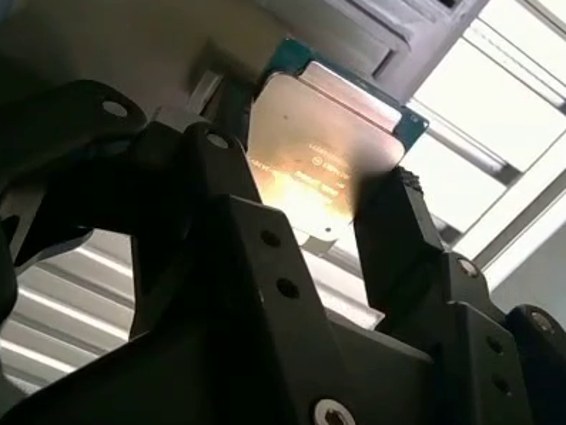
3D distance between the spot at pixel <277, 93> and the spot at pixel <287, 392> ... 86 millimetres
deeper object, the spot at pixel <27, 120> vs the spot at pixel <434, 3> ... the spot at pixel <434, 3>
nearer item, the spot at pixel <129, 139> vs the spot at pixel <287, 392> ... the spot at pixel <287, 392>
